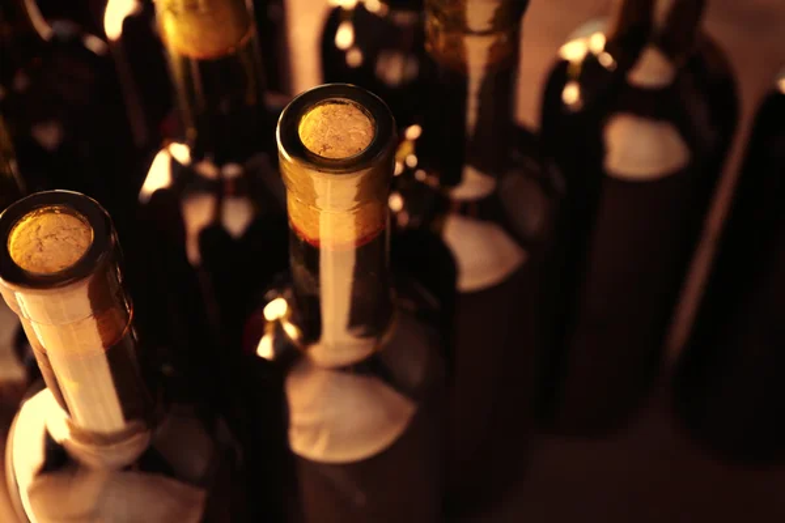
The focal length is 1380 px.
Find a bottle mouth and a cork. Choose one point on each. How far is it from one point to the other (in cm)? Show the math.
Bottle mouth: at (335, 130), depth ≈ 31.7 cm
Cork: at (49, 241), depth ≈ 31.1 cm
Gap in the image plane ≈ 6.9 cm
Depth gap = 31.7 - 31.1 = 0.6 cm
Straight-line distance = √(gap in the image plane² + depth gap²) = √(6.9² + 0.6²) = 6.9 cm
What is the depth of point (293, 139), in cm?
31.6
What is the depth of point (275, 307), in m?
0.385
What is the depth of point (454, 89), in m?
0.395
